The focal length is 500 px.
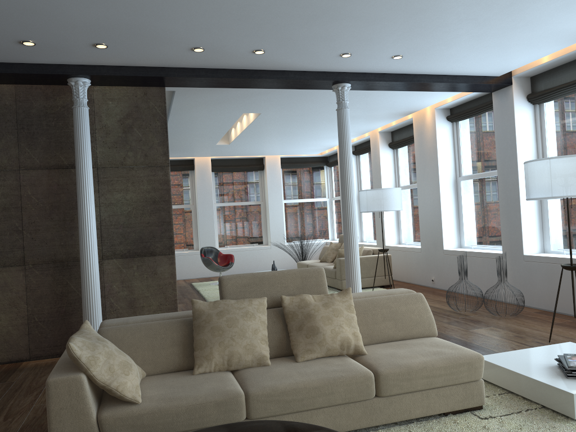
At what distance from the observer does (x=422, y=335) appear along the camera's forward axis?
12.0ft

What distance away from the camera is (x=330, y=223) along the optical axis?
45.2 feet

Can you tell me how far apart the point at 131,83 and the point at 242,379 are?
12.2 feet

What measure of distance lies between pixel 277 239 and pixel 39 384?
8.88 m

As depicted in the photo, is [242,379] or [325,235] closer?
[242,379]

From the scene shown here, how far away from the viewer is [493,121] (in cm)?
743

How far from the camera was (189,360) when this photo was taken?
318 centimetres

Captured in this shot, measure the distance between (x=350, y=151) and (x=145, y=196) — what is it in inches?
95.7

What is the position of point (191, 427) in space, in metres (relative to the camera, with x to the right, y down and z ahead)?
(-0.51, 1.13, 2.66)

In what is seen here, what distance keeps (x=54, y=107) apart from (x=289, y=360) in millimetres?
3891

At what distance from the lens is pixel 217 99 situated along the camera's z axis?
6737 millimetres

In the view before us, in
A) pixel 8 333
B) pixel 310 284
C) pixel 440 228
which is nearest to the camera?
pixel 310 284

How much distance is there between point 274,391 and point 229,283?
0.92 metres

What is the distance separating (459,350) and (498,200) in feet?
15.3

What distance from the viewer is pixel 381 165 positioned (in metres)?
10.2

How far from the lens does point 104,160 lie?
5.47 m

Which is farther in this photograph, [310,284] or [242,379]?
[310,284]

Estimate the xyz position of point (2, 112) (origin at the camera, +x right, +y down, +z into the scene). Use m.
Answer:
(-2.98, -1.08, 5.20)

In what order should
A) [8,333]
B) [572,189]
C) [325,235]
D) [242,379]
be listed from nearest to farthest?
[242,379]
[572,189]
[8,333]
[325,235]

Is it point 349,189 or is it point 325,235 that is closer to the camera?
point 349,189

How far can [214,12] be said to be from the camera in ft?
13.0

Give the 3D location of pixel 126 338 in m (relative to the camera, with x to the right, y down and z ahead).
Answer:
(-1.02, 0.78, 3.16)

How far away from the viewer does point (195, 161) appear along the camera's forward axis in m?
12.5
